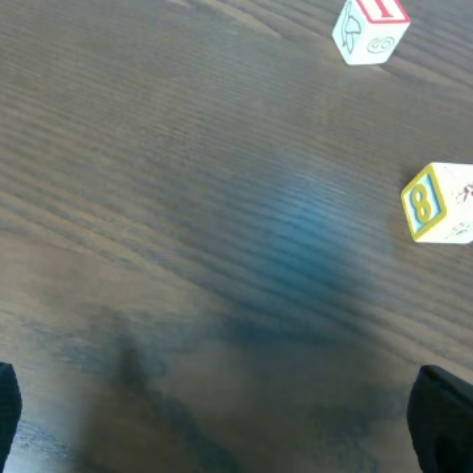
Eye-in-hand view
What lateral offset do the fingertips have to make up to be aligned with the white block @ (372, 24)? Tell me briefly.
Roughly 93 mm to the right for the white block @ (372, 24).
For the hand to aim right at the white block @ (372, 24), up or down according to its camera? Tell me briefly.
In the picture, up.
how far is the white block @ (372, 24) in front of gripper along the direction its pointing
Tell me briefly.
Estimated 201 mm.
